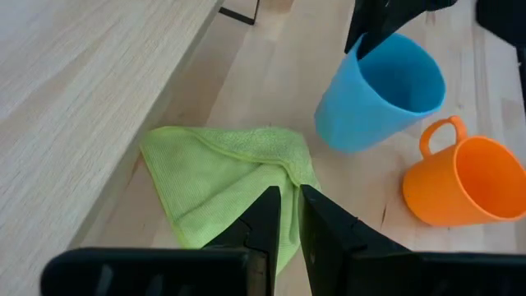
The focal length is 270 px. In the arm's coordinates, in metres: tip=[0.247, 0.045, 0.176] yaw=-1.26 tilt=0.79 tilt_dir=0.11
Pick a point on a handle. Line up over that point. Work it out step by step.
Handle: at (454, 119)
Spot straight below the gripper: (242, 241)
Error right in the picture ≈ 0.221 m
Error up in the picture ≈ 0.122 m
Picture right, in the arm's axes = (cos(yaw), sin(yaw)) = (cos(-1.26), sin(-1.26)) = (0.306, -0.952)
Picture up, in the arm's axes = (-sin(yaw), cos(yaw)) = (0.952, 0.306)
Move = error right * picture right + error up * picture up = 0.221 * (0.306, -0.952) + 0.122 * (0.952, 0.306) = (0.184, -0.173) m
Goal = tip + move = (0.247, 0.045) + (0.184, -0.173) = (0.431, -0.128) m
Distance to move = sqrt(0.184^2 + (-0.173)^2) = 0.253 m
Lined up to begin with (within 0.02 m)? 0.253 >= 0.02, so no
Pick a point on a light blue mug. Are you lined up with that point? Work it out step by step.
Light blue mug: at (386, 91)
Spot straight below the gripper: (242, 241)
Error right in the picture ≈ 0.132 m
Error up in the picture ≈ 0.137 m
Picture right, in the arm's axes = (cos(yaw), sin(yaw)) = (cos(-1.26), sin(-1.26)) = (0.306, -0.952)
Picture up, in the arm's axes = (-sin(yaw), cos(yaw)) = (0.952, 0.306)
Move = error right * picture right + error up * picture up = 0.132 * (0.306, -0.952) + 0.137 * (0.952, 0.306) = (0.171, -0.084) m
Goal = tip + move = (0.247, 0.045) + (0.171, -0.084) = (0.418, -0.039) m
Distance to move = sqrt(0.171^2 + (-0.084)^2) = 0.191 m
Lined up (within 0.02 m)? 0.191 >= 0.02, so no
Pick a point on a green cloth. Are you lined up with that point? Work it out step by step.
Green cloth: at (214, 167)
Spot straight below the gripper: (242, 241)
Error right in the picture ≈ -0.034 m
Error up in the picture ≈ 0.075 m
Picture right, in the arm's axes = (cos(yaw), sin(yaw)) = (cos(-1.26), sin(-1.26)) = (0.306, -0.952)
Picture up, in the arm's axes = (-sin(yaw), cos(yaw)) = (0.952, 0.306)
Move = error right * picture right + error up * picture up = -0.034 * (0.306, -0.952) + 0.075 * (0.952, 0.306) = (0.061, 0.055) m
Goal = tip + move = (0.247, 0.045) + (0.061, 0.055) = (0.308, 0.100) m
Distance to move = sqrt(0.061^2 + 0.055^2) = 0.082 m
Lined up (within 0.02 m)? 0.082 >= 0.02, so no
